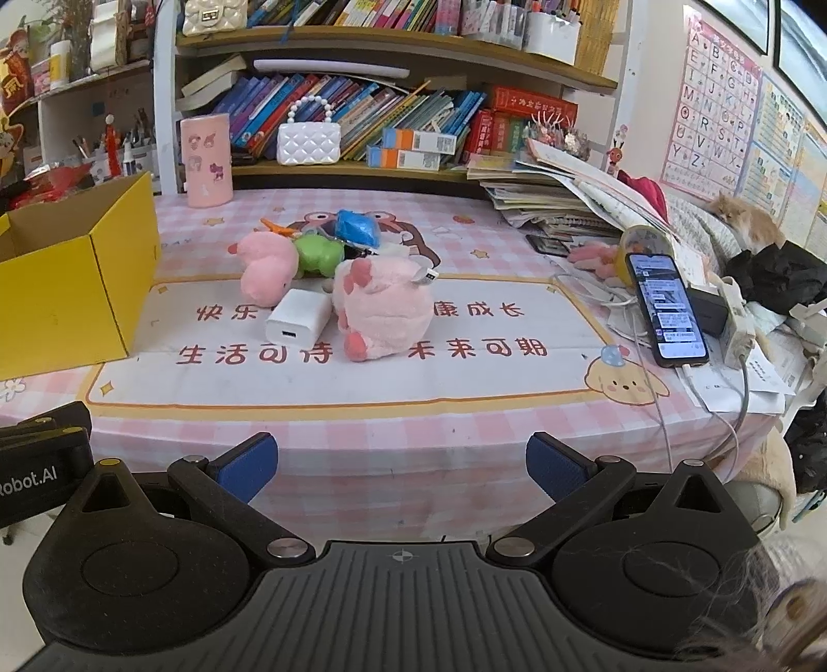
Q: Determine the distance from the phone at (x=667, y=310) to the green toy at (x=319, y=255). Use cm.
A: About 40.7cm
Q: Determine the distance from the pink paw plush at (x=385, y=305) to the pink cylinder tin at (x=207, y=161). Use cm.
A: About 48.8cm
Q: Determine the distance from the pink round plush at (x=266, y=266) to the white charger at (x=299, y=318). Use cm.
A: About 7.5cm
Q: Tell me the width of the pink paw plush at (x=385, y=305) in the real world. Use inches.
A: About 3.1in
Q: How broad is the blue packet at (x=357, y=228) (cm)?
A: About 5.2cm
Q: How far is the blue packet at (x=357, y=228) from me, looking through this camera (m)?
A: About 0.414m
